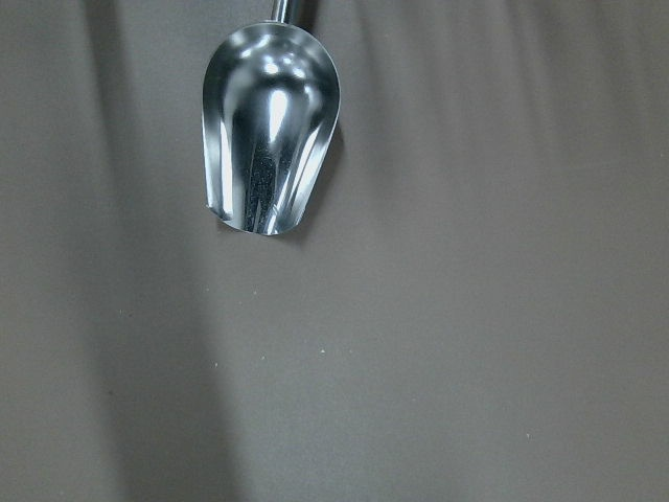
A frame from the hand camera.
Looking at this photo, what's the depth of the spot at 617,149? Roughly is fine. About 0.40 meters
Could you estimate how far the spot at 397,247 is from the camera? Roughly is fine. About 0.38 meters
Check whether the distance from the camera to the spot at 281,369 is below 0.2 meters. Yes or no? No
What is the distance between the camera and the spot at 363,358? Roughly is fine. About 0.38 meters
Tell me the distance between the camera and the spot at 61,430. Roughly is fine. About 0.36 meters
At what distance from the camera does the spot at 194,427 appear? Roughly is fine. About 0.37 meters
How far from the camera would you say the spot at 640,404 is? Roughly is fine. About 0.40 meters
